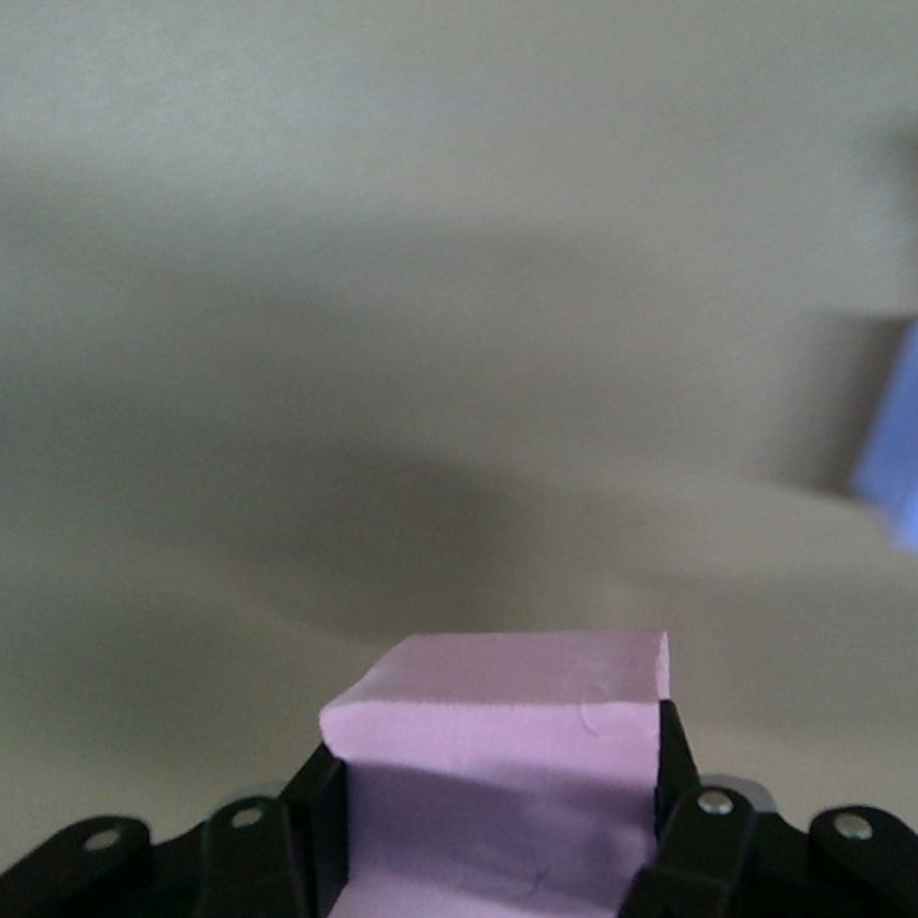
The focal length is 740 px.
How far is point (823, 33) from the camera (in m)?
0.221
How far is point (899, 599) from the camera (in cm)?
26.5
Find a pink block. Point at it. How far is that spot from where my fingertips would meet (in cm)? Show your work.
Where the fingertips would meet: at (510, 731), depth ~ 16.4 cm
Pink block: at (502, 754), depth ~ 12.4 cm
Ahead = object depth - fingertip depth = 12.4 - 16.4 = -4.0 cm
Right of the fingertips ~ 0.1 cm
Down from the fingertips ~ -1.0 cm
Total distance = sqrt(ahead**2 + right**2 + down**2) = sqrt((-4.0)**2 + 0.1**2 + (-1.0)**2) = 4.1 cm
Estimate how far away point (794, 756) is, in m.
0.290
